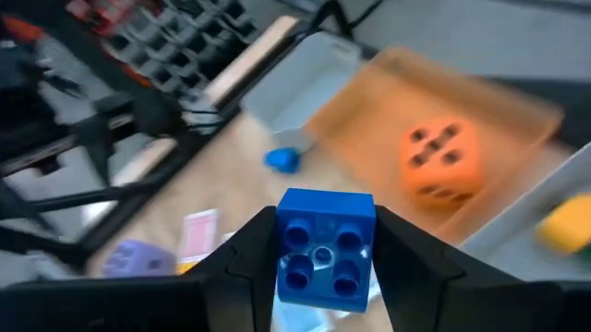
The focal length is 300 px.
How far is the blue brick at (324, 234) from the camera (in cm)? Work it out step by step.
True size ≈ 3.8 cm
Opposite edges: (319, 306), (328, 191)
Size in the image = √((328 − 319)² + (306 − 191)²) = 115 px
Depth = focal length × true size ÷ size in the image = 300 × 3.8 ÷ 115 = 9.9 cm
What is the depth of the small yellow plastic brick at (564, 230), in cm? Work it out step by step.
True size ≈ 4.7 cm
Opposite edges: (564, 202), (564, 253)
Size in the image = 253 − 202 = 51 px
Depth = focal length × true size ÷ size in the image = 300 × 4.7 ÷ 51 = 27.6 cm
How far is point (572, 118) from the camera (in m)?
0.655
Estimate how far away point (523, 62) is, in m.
1.292
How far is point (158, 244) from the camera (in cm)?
58.4
